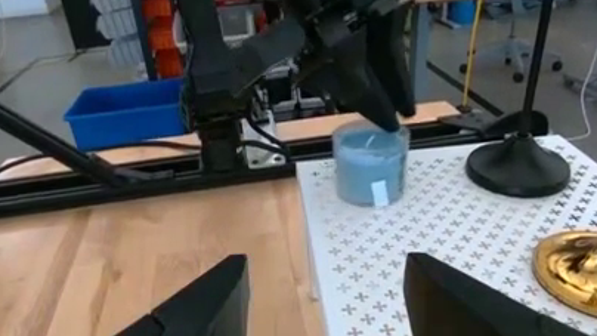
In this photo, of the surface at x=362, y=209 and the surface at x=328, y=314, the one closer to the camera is the surface at x=328, y=314.
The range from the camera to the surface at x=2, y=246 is 55.3 cm.
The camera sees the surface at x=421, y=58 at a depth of 271.8 cm.
